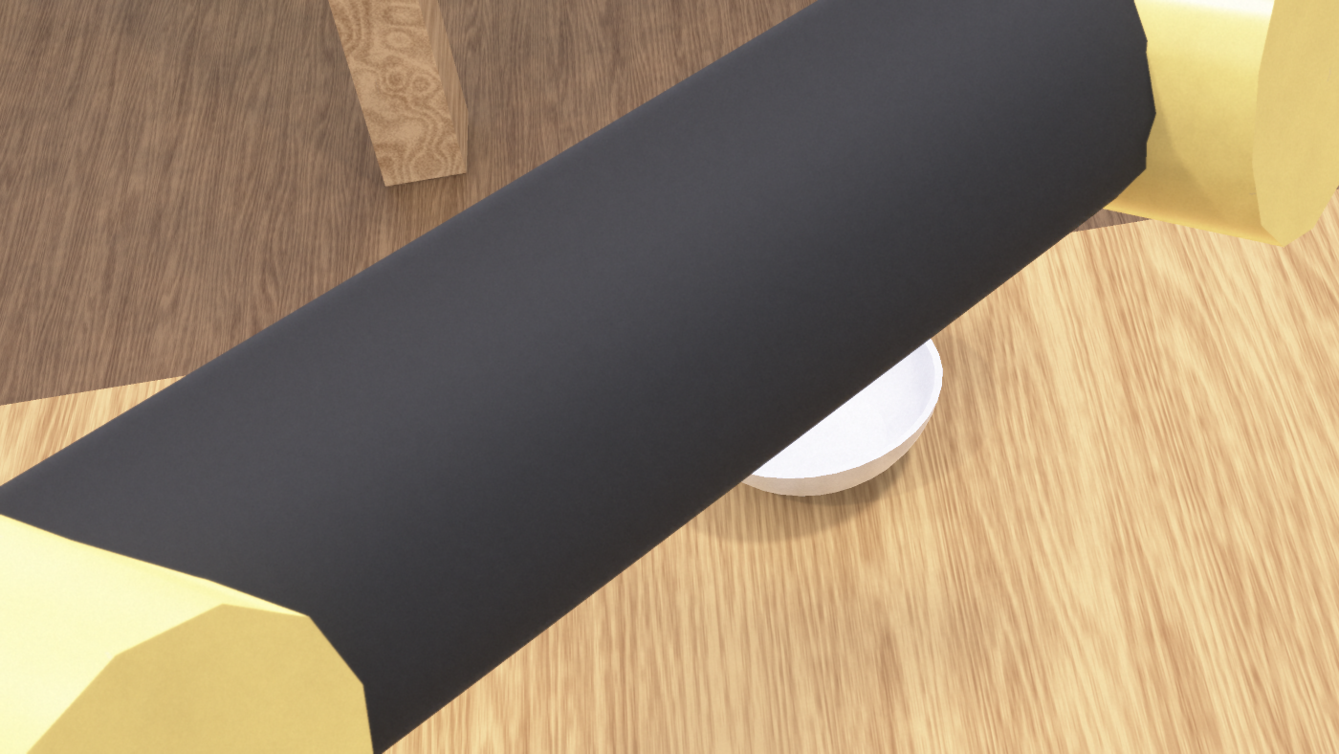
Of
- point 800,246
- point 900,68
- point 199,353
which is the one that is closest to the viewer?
point 800,246

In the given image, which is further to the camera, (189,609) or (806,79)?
(806,79)

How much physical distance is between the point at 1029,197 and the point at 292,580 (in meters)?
0.196

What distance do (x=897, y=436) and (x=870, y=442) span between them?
0.012m

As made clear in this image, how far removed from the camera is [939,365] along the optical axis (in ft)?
3.195

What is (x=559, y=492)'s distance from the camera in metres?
0.428

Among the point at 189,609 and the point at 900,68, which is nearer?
the point at 189,609

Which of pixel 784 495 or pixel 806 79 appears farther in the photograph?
pixel 784 495

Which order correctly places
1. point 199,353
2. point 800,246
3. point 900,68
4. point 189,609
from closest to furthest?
point 189,609 → point 800,246 → point 900,68 → point 199,353

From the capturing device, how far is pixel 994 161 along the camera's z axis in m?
0.504

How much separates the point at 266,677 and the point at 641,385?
3.95 inches

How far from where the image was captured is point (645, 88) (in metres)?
2.321

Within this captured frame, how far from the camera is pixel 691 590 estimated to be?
0.952 m

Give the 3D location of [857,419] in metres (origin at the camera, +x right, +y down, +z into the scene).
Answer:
(0.077, 0.018, 1.003)

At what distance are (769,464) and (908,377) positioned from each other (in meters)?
0.067

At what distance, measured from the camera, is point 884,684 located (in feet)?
2.950

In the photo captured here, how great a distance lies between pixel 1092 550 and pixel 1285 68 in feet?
1.359

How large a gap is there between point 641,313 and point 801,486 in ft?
1.666

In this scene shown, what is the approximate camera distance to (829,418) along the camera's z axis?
1006 millimetres

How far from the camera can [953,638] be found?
91.0 centimetres

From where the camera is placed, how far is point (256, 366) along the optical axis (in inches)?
16.53

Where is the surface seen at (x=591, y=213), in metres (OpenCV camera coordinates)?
(-0.015, -0.030, 0.454)

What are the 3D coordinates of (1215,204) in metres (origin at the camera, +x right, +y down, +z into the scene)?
(0.124, -0.039, 0.554)
